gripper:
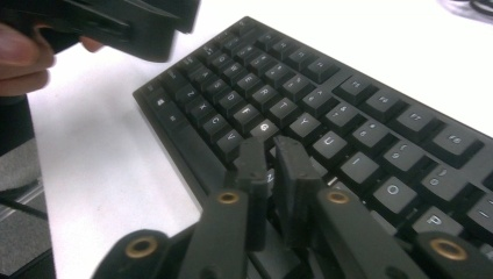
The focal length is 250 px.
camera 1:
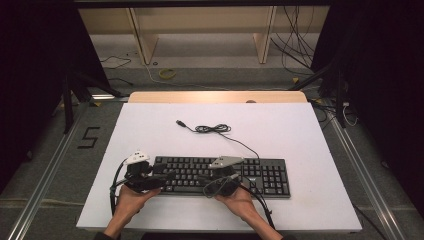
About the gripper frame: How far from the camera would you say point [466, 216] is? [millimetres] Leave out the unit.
100
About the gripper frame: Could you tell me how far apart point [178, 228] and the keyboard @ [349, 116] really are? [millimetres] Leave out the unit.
118
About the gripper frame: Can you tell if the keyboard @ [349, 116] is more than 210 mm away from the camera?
No
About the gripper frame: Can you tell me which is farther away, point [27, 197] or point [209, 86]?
point [27, 197]
